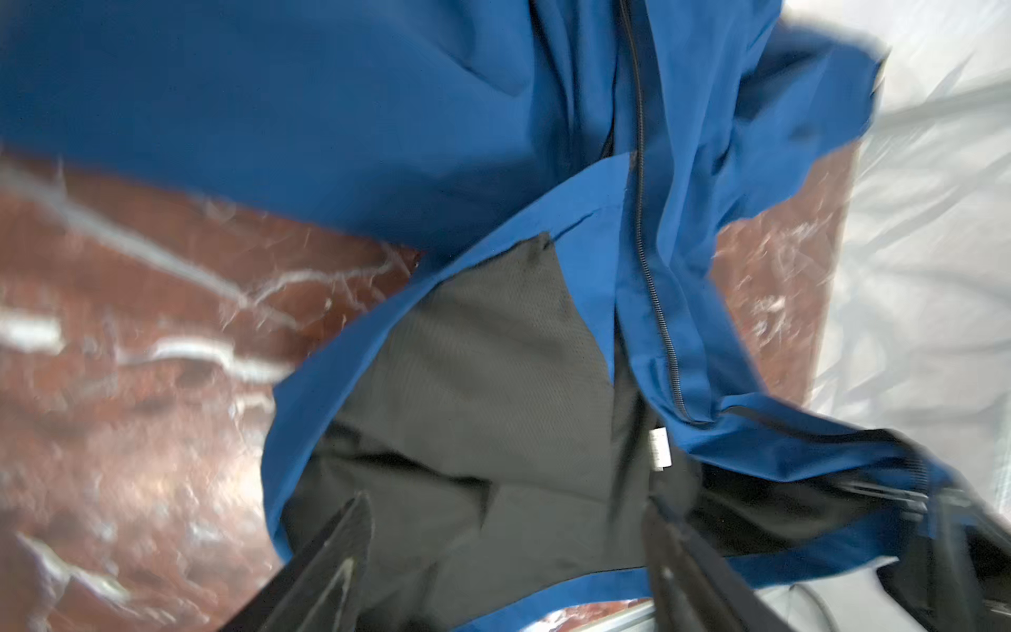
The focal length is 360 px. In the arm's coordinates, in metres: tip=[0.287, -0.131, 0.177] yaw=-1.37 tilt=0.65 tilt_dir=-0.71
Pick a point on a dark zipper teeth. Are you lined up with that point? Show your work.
Dark zipper teeth: at (661, 321)
Going straight down, the gripper lands at: (393, 402)
Error right in the picture ≈ 0.191 m
Error up in the picture ≈ 0.031 m
Picture right, in the arm's axes = (cos(yaw), sin(yaw)) = (cos(-1.37), sin(-1.37)) = (0.199, -0.980)
Picture up, in the arm's axes = (-sin(yaw), cos(yaw)) = (0.980, 0.199)
Move = error right × picture right + error up × picture up = 0.191 × (0.199, -0.980) + 0.031 × (0.980, 0.199) = (0.068, -0.181) m
Goal = tip + move = (0.287, -0.131) + (0.068, -0.181) = (0.355, -0.312) m
Distance to move = √(0.068² + (-0.181)²) = 0.193 m
Lined up (within 0.02 m)? 0.193 ≥ 0.02, so no
